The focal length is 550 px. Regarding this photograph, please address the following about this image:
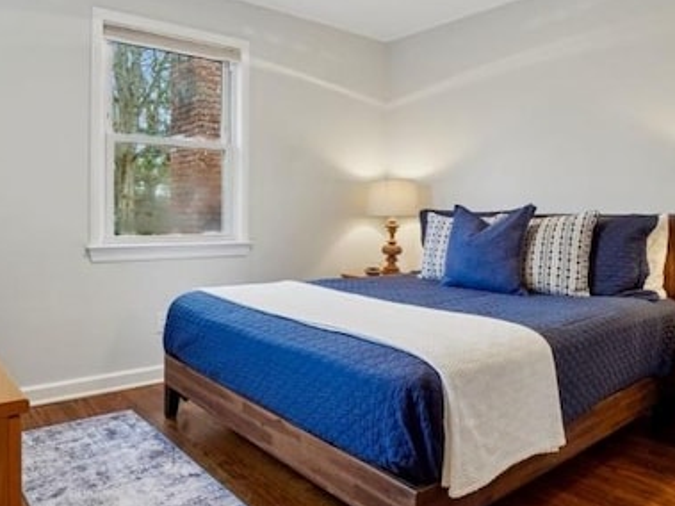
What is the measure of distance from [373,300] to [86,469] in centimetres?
138

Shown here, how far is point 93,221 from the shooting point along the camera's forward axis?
2.92 m

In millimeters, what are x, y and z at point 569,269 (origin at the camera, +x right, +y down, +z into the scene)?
(1126, 72, 2942)

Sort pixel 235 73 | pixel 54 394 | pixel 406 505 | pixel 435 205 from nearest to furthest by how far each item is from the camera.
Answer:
1. pixel 406 505
2. pixel 54 394
3. pixel 235 73
4. pixel 435 205

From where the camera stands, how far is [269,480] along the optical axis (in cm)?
219

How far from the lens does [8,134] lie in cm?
259

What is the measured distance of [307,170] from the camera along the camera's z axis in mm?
3938

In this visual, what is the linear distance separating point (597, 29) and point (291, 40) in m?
1.86

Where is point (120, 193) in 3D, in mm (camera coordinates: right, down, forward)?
(-1277, -351, 3102)

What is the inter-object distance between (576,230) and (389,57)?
2213mm

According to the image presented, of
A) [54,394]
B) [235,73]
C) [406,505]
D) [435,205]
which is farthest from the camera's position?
[435,205]

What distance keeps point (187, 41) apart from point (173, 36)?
104 millimetres

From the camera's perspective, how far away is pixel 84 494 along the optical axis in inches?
77.9

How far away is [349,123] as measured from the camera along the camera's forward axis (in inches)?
166

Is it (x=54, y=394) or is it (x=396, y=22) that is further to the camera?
(x=396, y=22)

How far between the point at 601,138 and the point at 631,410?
5.10 ft

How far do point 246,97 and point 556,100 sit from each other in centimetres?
192

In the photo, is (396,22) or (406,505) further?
(396,22)

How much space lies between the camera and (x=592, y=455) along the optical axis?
2659mm

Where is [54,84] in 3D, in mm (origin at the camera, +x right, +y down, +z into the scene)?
(-1502, -893, 2722)

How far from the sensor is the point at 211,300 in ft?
8.13

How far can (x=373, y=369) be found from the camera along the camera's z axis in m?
1.65

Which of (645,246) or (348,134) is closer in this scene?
(645,246)
